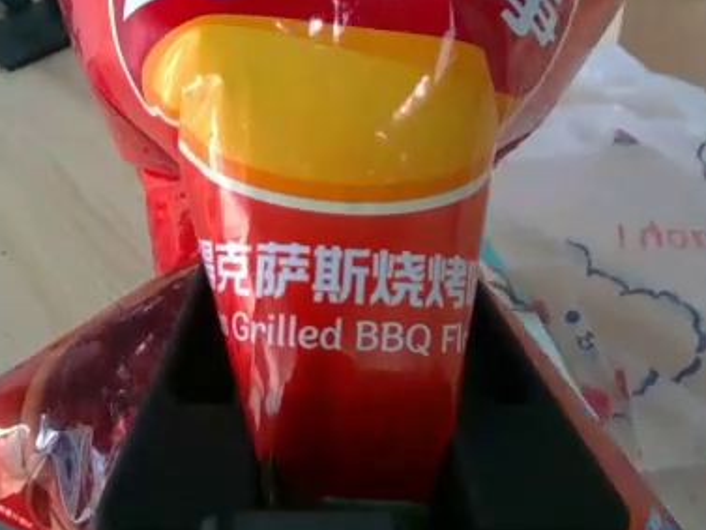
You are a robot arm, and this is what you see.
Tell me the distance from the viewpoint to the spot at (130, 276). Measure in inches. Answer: approx. 16.6 inches
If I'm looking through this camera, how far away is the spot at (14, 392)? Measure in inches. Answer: approx. 4.6 inches
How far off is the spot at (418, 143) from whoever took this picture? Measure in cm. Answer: approx. 6.8 centimeters
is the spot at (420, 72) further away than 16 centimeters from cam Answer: no
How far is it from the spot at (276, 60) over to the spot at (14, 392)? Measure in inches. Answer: approx. 3.6 inches
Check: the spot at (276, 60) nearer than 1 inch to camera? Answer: no
